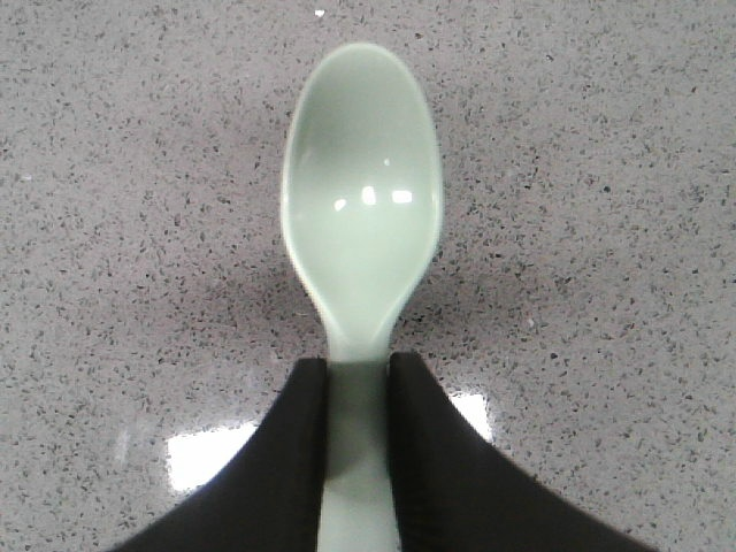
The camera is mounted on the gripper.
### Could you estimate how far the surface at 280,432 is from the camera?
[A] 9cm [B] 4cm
A

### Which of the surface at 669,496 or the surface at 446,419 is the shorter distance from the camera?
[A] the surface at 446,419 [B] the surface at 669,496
A

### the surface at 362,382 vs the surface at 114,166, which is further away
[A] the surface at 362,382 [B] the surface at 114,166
B

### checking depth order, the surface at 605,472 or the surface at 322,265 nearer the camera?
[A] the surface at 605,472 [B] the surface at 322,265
B

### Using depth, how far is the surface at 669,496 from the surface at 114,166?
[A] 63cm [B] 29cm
B

